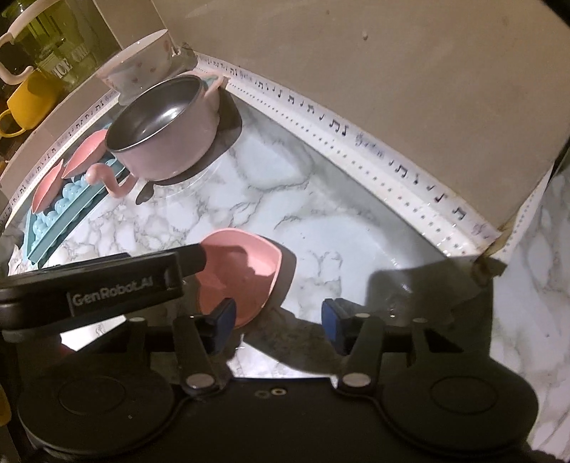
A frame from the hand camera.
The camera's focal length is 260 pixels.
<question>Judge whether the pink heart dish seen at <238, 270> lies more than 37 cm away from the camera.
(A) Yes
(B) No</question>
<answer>B</answer>
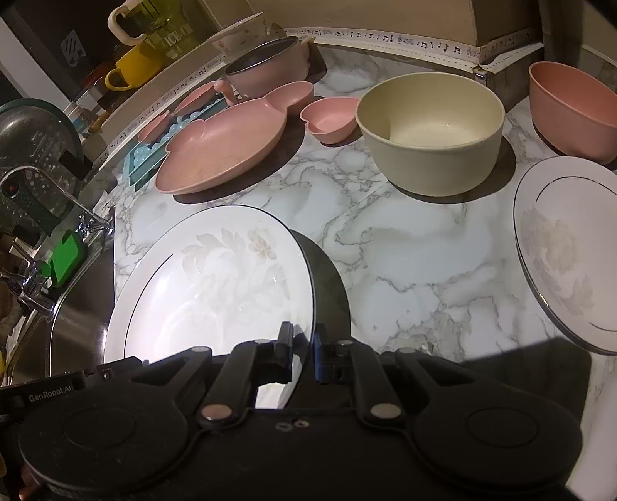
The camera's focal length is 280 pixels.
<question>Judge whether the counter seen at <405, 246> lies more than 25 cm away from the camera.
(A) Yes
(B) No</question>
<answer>B</answer>
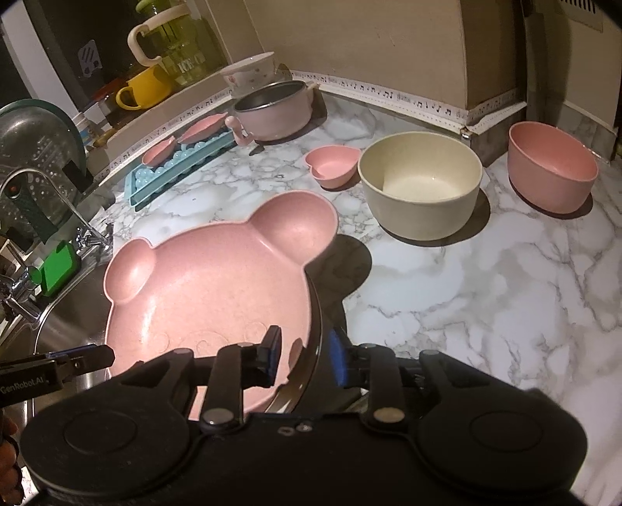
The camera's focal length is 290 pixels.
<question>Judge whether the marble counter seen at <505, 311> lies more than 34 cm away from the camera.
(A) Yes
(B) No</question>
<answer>B</answer>
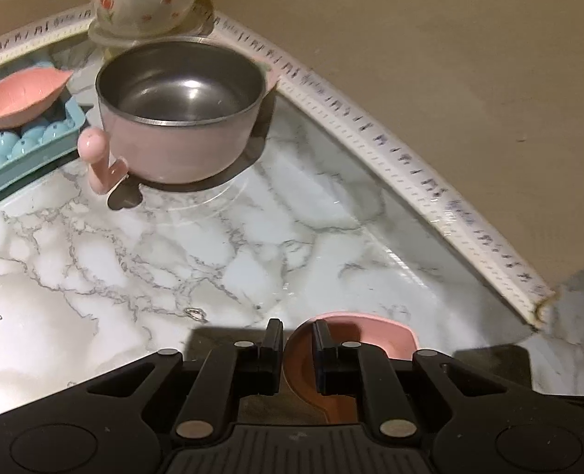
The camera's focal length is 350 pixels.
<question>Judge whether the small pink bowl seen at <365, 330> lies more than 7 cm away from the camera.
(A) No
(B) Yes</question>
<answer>B</answer>
